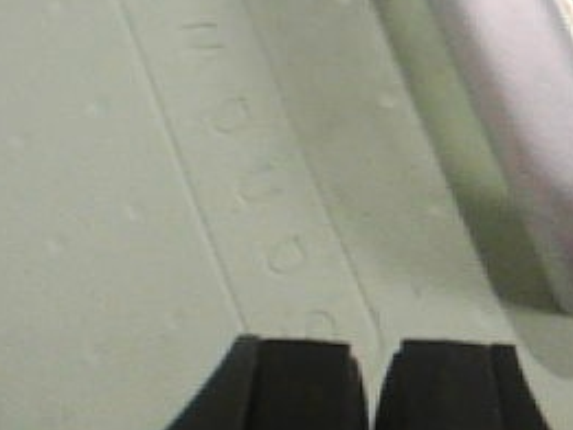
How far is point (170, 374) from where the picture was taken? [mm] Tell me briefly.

The distance between the lens and point (170, 374) is 255 mm.

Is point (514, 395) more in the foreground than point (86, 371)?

yep

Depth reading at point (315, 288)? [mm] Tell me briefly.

Looking through the camera, point (315, 288) is about 263 mm away.

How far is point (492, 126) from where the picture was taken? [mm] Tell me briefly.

The picture puts point (492, 126) at a depth of 253 mm.

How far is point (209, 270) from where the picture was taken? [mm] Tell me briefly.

Point (209, 270) lies at roughly 262 mm from the camera.

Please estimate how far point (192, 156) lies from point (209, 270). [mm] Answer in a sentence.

In the real scene, point (192, 156) and point (209, 270) are separated by 29 mm, point to point.

